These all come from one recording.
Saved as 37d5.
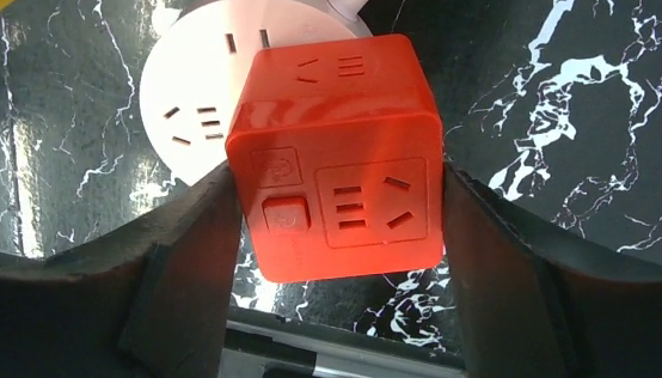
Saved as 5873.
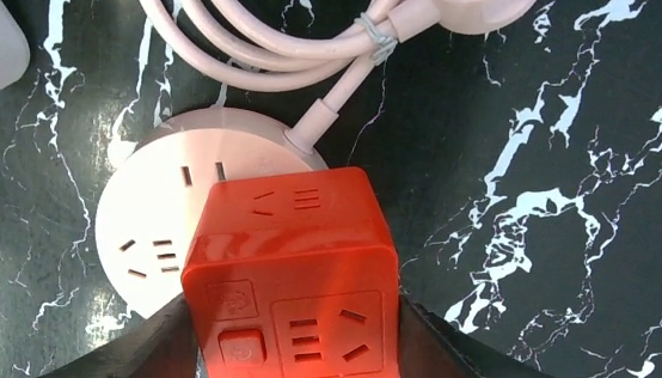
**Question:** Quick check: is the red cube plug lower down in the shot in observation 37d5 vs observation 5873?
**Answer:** no

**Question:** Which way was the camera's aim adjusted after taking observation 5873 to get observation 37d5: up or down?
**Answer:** down

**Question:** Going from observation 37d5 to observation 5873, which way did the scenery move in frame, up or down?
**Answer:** down

